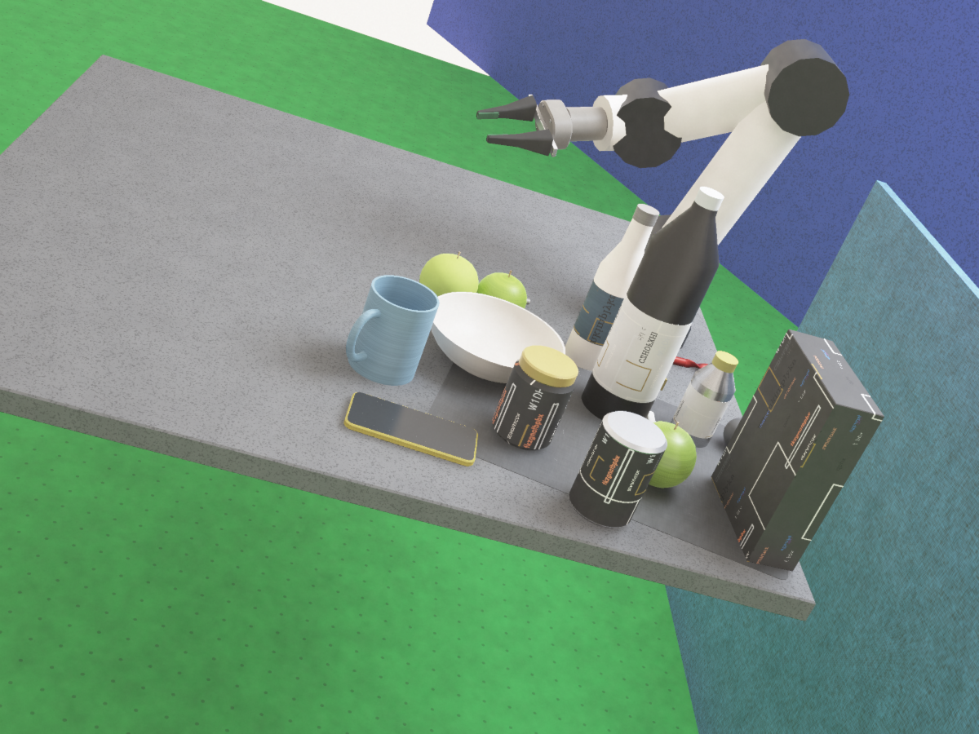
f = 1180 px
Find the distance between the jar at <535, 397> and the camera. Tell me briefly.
I'd say 1.32 m.
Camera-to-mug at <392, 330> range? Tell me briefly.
The camera is 1.34 m from the mug at <392, 330>.
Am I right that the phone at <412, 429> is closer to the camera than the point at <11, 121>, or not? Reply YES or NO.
YES.
